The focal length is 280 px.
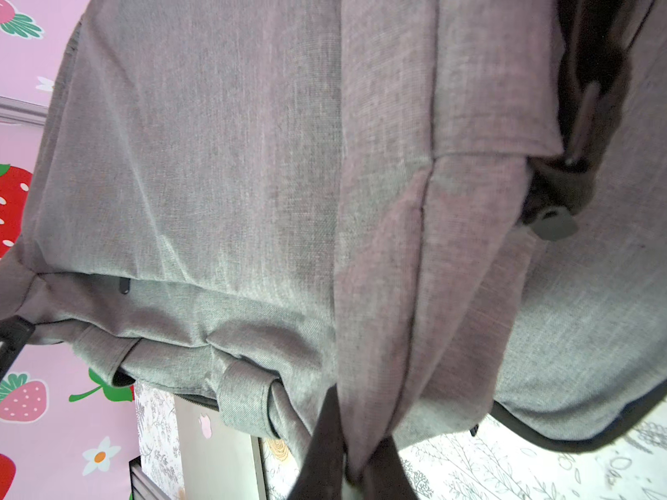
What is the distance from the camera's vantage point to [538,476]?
0.499 feet

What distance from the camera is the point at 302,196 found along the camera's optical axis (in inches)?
4.95

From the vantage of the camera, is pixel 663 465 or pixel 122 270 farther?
pixel 122 270

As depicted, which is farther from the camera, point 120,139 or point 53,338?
point 53,338

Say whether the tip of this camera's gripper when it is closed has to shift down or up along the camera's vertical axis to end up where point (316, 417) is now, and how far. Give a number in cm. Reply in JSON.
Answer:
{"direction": "down", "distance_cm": 2.9}

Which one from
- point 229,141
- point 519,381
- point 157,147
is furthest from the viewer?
point 157,147

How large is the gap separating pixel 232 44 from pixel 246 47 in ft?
0.045

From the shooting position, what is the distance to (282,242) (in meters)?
0.135

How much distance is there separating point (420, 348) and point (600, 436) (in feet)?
0.432

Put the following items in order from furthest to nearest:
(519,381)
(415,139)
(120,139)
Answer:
1. (120,139)
2. (519,381)
3. (415,139)

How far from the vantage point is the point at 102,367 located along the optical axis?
0.796 ft

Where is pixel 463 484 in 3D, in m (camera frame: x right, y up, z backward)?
(0.086, -0.144, -0.181)

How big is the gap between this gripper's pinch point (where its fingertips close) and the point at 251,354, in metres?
0.098

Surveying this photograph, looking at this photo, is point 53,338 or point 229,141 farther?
point 53,338

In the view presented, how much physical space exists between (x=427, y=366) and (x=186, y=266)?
17.0 cm

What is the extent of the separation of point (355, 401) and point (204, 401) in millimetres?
202

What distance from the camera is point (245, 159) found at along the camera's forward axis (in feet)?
0.504

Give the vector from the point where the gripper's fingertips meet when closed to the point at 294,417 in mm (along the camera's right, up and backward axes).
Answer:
(-27, -37, -62)

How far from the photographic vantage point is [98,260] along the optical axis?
0.236 m

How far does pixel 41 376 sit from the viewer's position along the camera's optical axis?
60.0cm

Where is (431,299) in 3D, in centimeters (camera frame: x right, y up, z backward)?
(2.7, -1.2, -7.4)

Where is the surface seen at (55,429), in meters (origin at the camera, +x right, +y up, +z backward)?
(-0.557, -0.338, -0.606)

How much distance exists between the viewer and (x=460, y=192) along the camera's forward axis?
0.070 m

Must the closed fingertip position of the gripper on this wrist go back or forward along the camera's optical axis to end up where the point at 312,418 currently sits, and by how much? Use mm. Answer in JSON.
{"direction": "forward", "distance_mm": 49}

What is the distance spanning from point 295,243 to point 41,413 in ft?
2.573

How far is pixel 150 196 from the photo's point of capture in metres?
0.202

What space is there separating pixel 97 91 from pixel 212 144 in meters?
0.147
